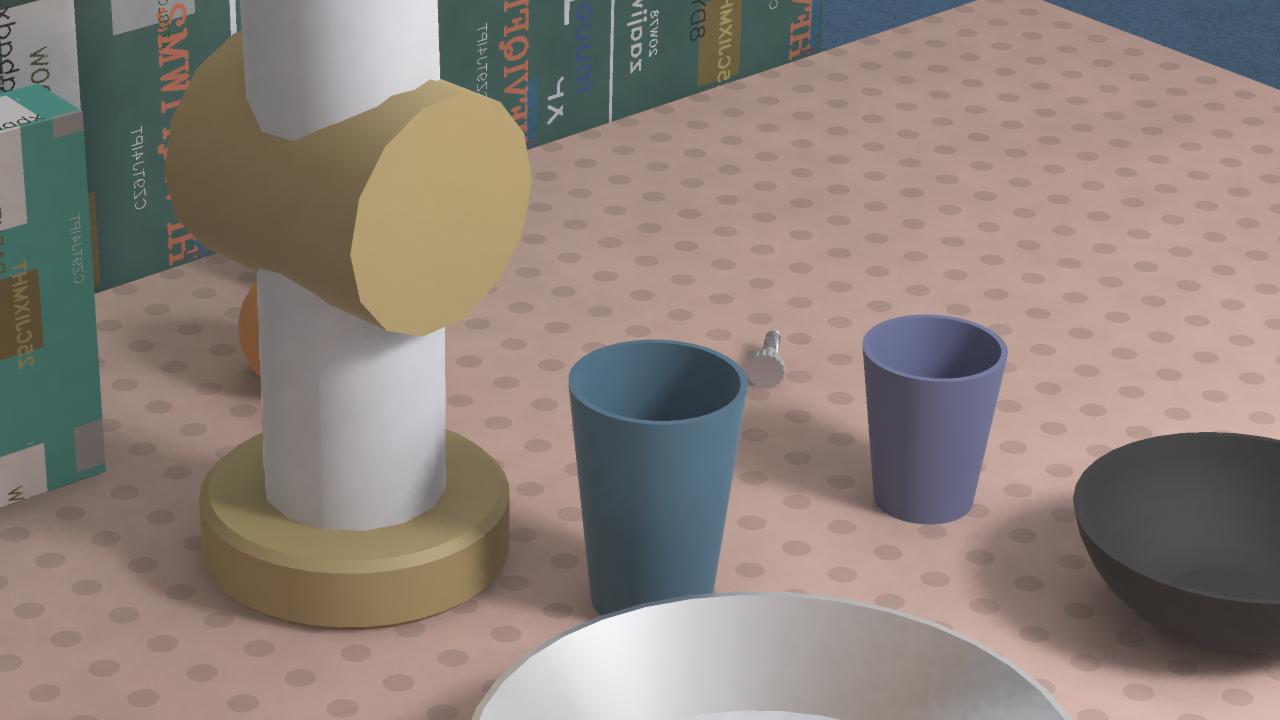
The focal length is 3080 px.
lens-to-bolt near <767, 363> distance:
1.5 m
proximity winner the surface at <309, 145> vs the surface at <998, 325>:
the surface at <309, 145>
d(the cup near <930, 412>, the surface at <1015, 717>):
0.2 m
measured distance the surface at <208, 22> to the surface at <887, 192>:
0.4 m
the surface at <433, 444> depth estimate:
1.3 m
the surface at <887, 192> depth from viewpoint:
1.7 m
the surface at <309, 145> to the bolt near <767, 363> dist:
0.4 m
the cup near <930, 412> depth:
1.4 m
